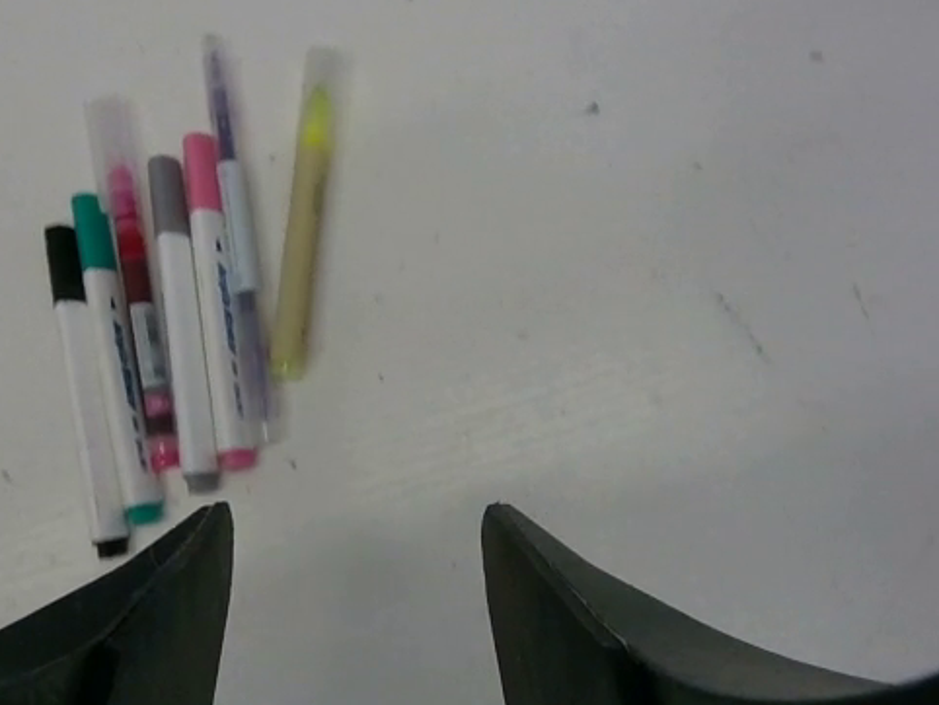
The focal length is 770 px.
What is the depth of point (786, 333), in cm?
25.0
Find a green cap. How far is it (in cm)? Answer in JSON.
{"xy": [88, 217], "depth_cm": 27.7}
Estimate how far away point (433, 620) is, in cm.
25.3
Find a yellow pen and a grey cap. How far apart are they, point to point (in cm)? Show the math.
Yellow pen: pixel (314, 143), depth ≈ 27.4 cm
Grey cap: pixel (166, 191), depth ≈ 27.5 cm
Gap in the image plane ≈ 5.6 cm
Depth gap = 27.5 - 27.4 = 0.1 cm
Distance = √(gap in the image plane² + depth gap²) = √(5.6² + 0.1²) = 5.6 cm
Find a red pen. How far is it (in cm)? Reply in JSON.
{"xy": [115, 154], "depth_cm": 28.6}
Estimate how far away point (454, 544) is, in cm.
25.5
